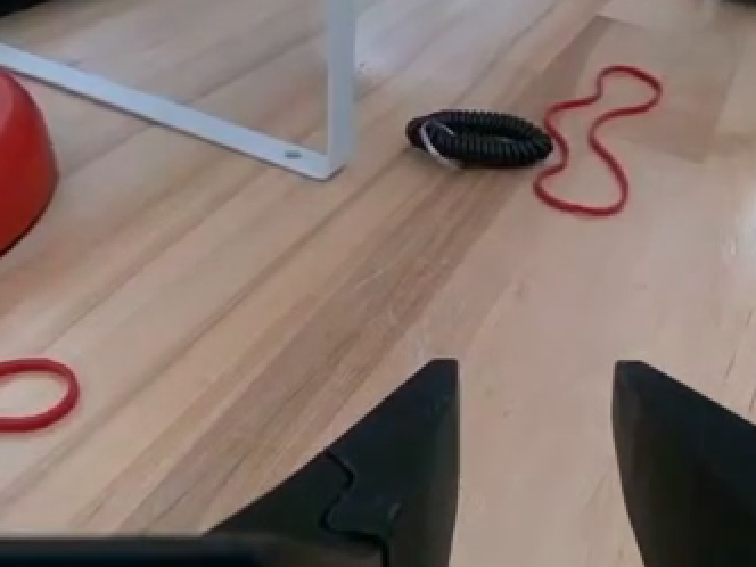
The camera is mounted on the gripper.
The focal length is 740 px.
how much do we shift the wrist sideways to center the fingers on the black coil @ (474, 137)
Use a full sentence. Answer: Lining my fingers up with the black coil @ (474, 137) takes a sideways move of 10 mm left.
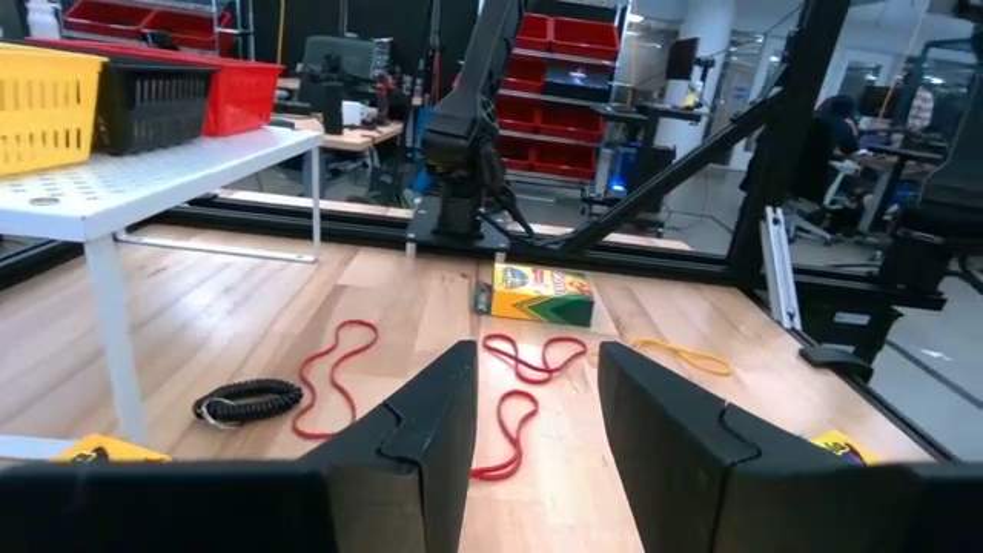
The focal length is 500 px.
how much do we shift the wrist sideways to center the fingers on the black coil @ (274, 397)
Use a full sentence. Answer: Lining my fingers up with the black coil @ (274, 397) takes a sideways move of 152 mm left.
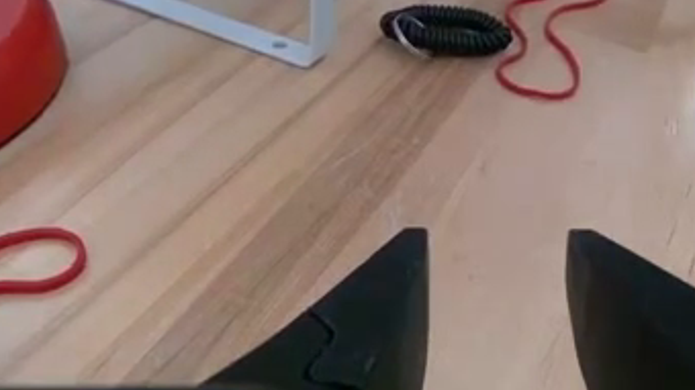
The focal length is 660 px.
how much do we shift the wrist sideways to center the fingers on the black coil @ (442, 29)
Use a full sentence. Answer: Lining my fingers up with the black coil @ (442, 29) takes a sideways move of 10 mm left.
